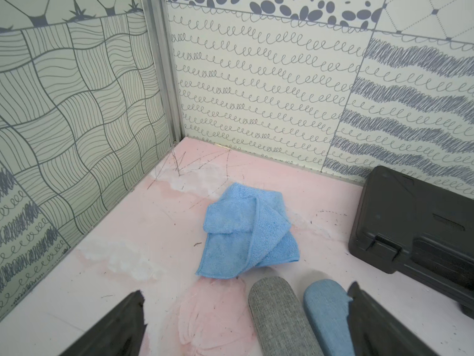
[request] In relation to the blue eyeglass case @ <325, 313>, is the black carry case @ <438, 244> right or left in the image?
A: left
B: right
[reply] B
[request] Should a helper move the grey eyeglass case @ <283, 326> left or right, as seen here, to put it in line with the gripper?
A: right
B: left
[reply] B
[request] If the robot picked up the blue eyeglass case @ <325, 313>, would it need to carry it left or right to reach the crumpled blue cloth @ <247, 228>?
A: left
B: right
[reply] A
[request] Given the black carry case @ <438, 244>, is the blue eyeglass case @ <325, 313> down or up from it in the picture?
A: down
B: up
[reply] A
[request] down or up in the image to keep the gripper away from the grey eyeglass case @ <283, 326>?
A: down
B: up
[reply] B
[request] Is 80mm of forward travel too little to carry the fingertips to the point where they line up with the black carry case @ <438, 244>?
A: Yes
B: No
[reply] A
[request] With respect to the picture, does the blue eyeglass case @ <325, 313> head down or up to reach the crumpled blue cloth @ <247, 228>?
A: up
B: down
[reply] A
